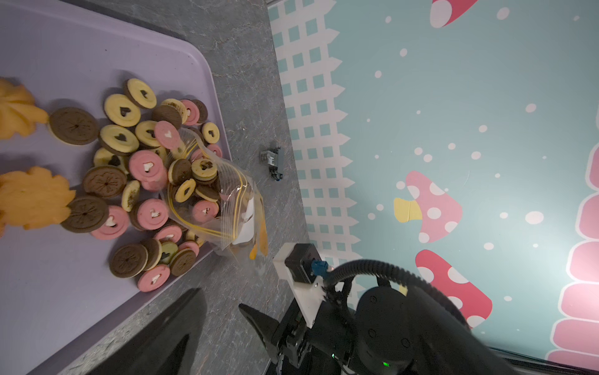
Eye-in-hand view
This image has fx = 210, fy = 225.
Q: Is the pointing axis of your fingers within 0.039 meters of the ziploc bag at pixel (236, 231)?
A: No.
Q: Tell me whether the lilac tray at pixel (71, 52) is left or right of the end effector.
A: I'd say left.
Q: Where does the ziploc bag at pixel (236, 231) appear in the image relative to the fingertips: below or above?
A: In the image, the ziploc bag at pixel (236, 231) is above the fingertips.
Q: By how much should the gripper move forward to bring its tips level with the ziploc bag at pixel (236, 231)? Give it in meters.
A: Still 0.122 meters.
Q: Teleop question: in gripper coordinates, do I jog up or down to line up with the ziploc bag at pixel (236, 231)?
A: In gripper coordinates, the vertical direction toward the ziploc bag at pixel (236, 231) is down.
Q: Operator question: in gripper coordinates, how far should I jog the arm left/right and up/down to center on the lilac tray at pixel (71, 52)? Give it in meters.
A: Move 0.208 meters to the left and 0.100 meters up.
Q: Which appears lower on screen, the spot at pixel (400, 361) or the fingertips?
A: The spot at pixel (400, 361) is lower in the image.
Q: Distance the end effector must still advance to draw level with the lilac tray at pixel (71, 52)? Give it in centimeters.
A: Approx. 15.5 centimeters.
